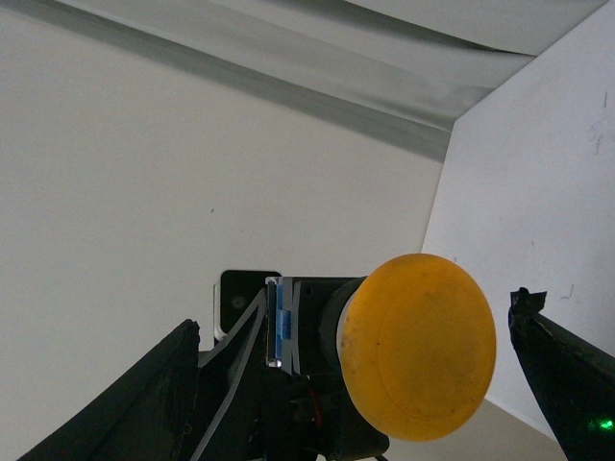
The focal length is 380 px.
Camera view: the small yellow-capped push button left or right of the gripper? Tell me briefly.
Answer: Right.
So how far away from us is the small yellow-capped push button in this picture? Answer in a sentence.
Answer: That's 7.7 cm.
